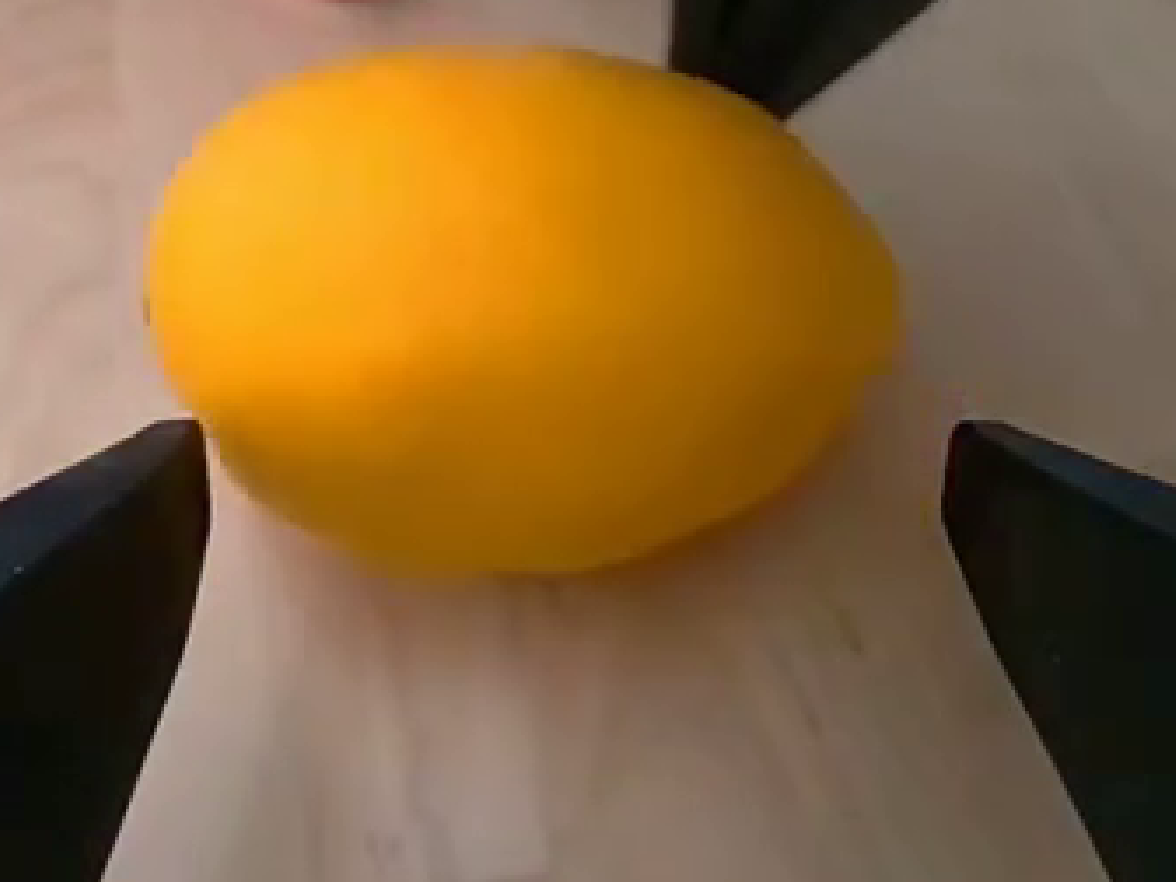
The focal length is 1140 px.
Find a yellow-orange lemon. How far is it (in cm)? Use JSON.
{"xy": [526, 358], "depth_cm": 9.1}
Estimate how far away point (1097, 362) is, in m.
0.141
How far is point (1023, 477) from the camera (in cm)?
9.4
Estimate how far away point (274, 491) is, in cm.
10.2
